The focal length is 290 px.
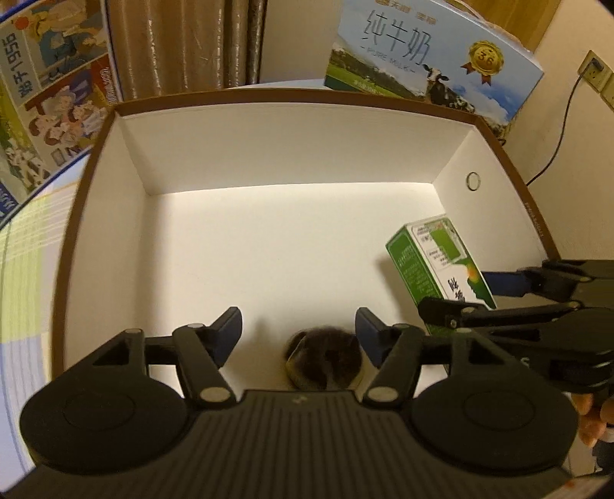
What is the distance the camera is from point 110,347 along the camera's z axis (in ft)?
0.245

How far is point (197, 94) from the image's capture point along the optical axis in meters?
0.183

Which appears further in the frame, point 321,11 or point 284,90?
point 321,11

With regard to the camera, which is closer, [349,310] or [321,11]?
[349,310]

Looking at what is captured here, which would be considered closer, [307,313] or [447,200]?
[307,313]

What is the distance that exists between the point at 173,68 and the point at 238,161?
1.176 m

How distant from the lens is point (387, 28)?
28.5 cm

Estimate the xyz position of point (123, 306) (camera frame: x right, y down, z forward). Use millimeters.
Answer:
(-130, 47, 180)

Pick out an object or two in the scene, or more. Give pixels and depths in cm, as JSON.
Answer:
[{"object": "carton", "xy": [438, 265], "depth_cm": 18.4}]

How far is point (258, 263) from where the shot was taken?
0.827ft

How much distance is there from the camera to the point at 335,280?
0.837ft

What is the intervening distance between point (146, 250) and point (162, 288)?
0.129 ft

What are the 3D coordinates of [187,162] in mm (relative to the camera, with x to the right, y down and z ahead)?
(-102, -74, 240)

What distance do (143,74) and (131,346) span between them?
1.332 meters

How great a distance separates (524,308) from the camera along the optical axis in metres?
0.114

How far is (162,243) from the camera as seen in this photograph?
0.246 metres

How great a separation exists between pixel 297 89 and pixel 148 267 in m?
0.195

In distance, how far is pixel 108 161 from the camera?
0.167 m
